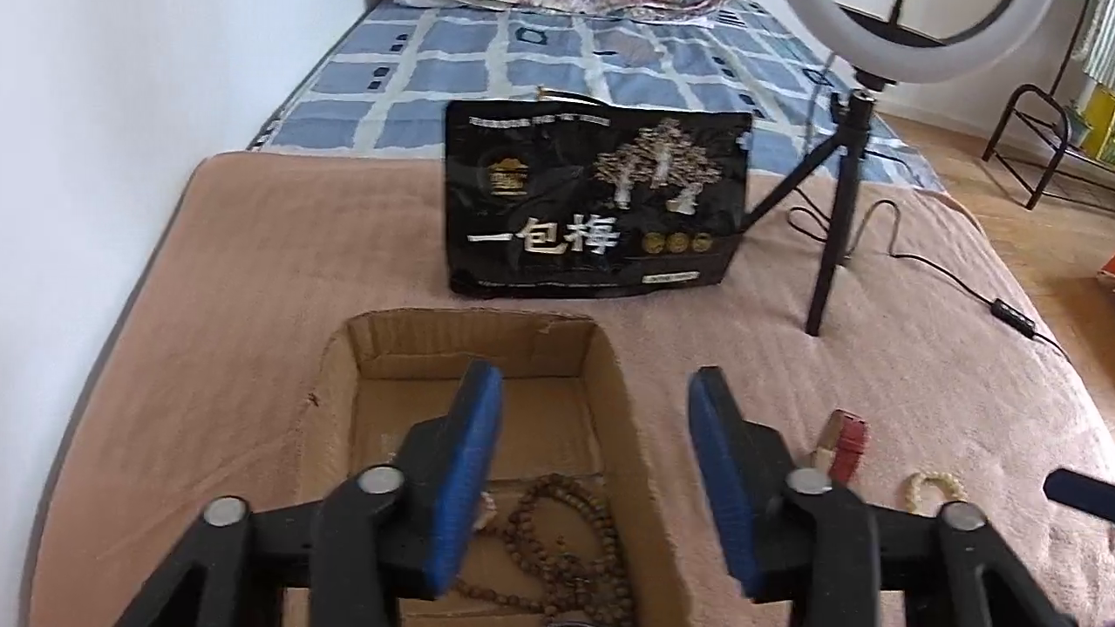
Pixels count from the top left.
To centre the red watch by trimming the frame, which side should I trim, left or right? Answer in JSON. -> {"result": "left"}
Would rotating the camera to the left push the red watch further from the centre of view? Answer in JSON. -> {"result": "yes"}
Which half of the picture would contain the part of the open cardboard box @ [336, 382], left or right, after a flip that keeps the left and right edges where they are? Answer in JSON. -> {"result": "left"}
